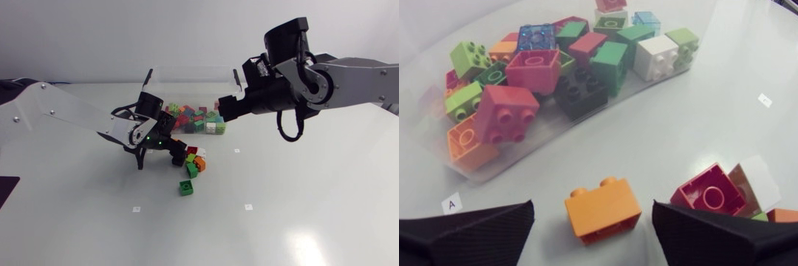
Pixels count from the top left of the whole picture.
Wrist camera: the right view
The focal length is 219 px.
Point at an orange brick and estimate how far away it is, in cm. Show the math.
Pixel: (601, 209)
Endpoints: (570, 222), (636, 197)
Apparent size = √((636 − 570)² + (222 − 197)²) = 71 px
Real size ≈ 3.2 cm
Distance = focal length × real size / apparent size = 219 × 3.2 / 71 = 9.9 cm
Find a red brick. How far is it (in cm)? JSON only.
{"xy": [708, 190], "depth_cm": 10.5}
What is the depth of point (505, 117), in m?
0.111
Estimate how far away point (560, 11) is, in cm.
8.1
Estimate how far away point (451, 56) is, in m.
0.068
